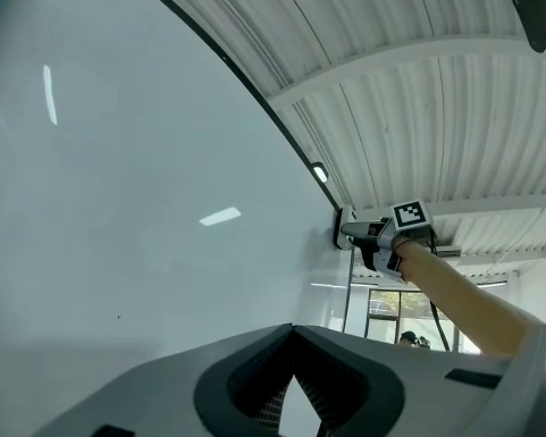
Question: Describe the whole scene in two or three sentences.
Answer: A large, glossy white surface fills the left side of the view, with light reflections on it. On the right, an outstretched arm reaches up toward its edge with a device bearing a black-and-white square marker. Overhead is a white corrugated ceiling with beams, and windows are visible in the background.

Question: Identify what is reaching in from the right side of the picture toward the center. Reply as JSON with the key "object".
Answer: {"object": "arm"}

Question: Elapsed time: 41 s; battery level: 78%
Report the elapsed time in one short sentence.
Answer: The elapsed time is 41 s.

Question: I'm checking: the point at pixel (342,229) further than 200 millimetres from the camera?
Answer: Yep.

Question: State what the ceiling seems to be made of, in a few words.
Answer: Corrugated metal, painted white

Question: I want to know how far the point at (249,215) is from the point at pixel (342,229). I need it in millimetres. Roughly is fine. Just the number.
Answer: 256

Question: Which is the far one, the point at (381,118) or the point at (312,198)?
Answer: point at (381,118)

